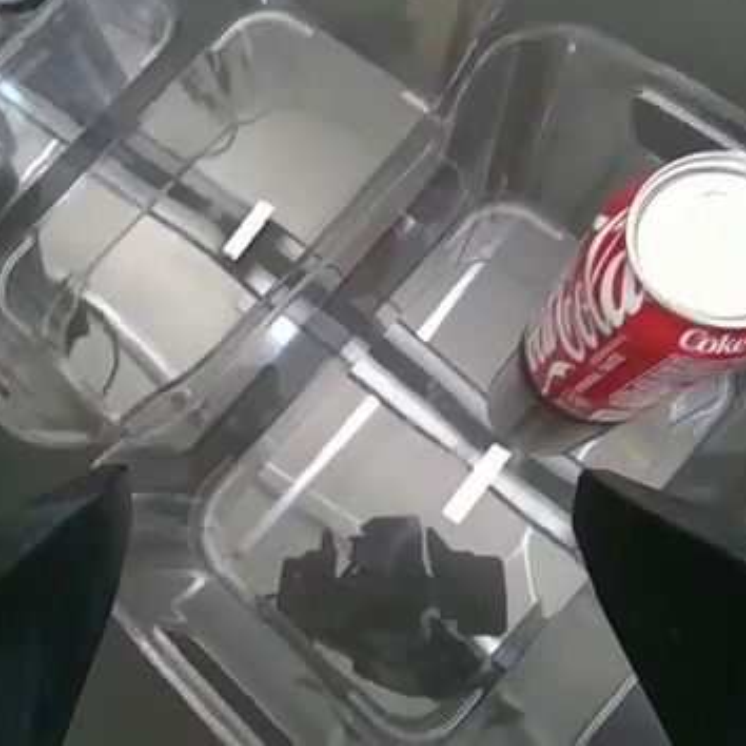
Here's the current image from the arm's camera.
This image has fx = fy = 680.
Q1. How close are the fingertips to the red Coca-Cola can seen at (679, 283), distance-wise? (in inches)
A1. 5.5 inches

